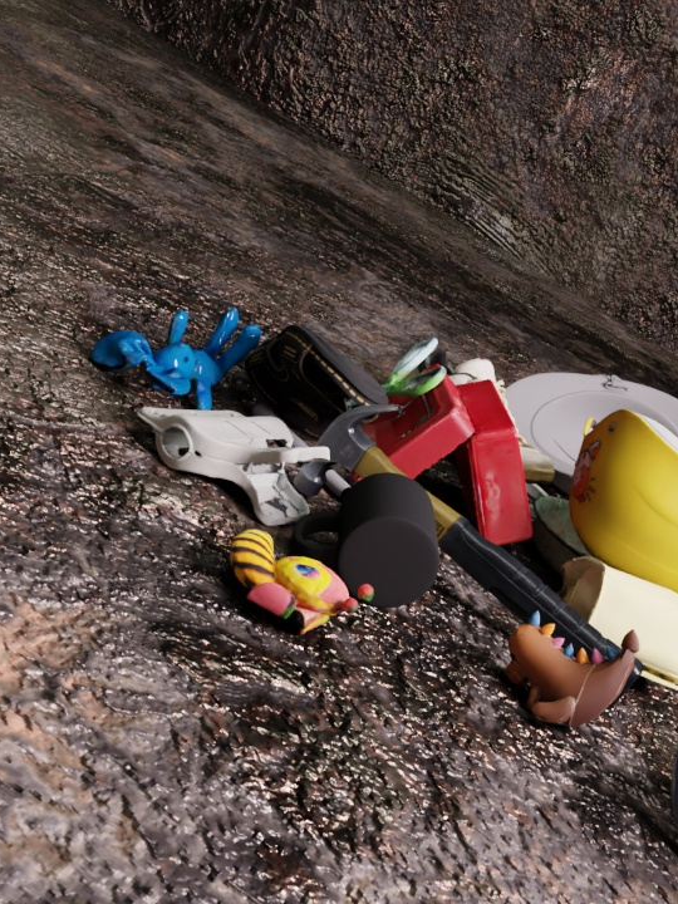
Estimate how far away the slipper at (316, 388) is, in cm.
109.7
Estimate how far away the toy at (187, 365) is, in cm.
104.7
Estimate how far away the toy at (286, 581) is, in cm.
80.7
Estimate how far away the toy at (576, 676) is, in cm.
86.9
